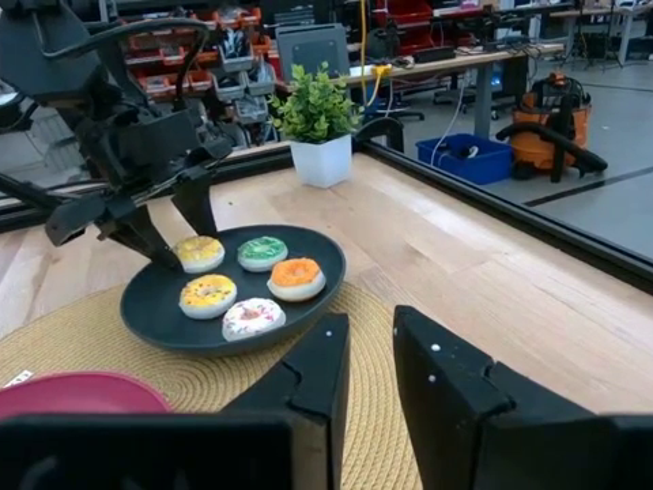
How far does the camera sit from the point at <456, 211>, in meters?
Approximately 0.522 m.
I need to know which of the point at <48, 100> and the point at <268, 128> is farther from the camera.
The point at <268, 128> is further.
closer one? the point at <498, 392> / the point at <268, 139>
The point at <498, 392> is nearer.
What distance is the point at <422, 76> from the camera at, in meters?
Estimated at 2.512 m.
Determine whether the point at <42, 67> is located at a distance greater than 0.1 m from the camera. (yes/no)
Yes.
Please give distance of the point at <456, 211> from the point at <268, 139>. In meters, please.
Roughly 1.805 m.
